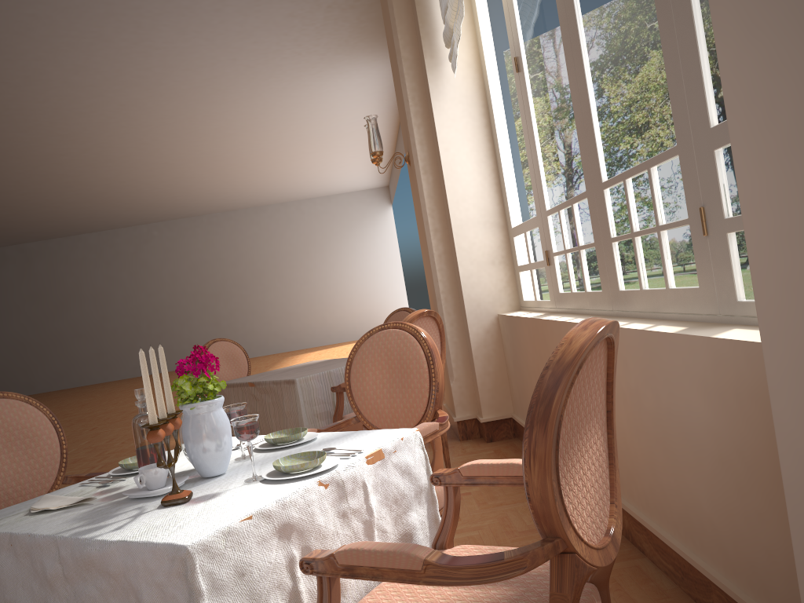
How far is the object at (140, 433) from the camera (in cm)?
162.2
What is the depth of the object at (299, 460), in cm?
150.9
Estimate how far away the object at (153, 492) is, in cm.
153.0
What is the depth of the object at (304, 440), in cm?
185.9
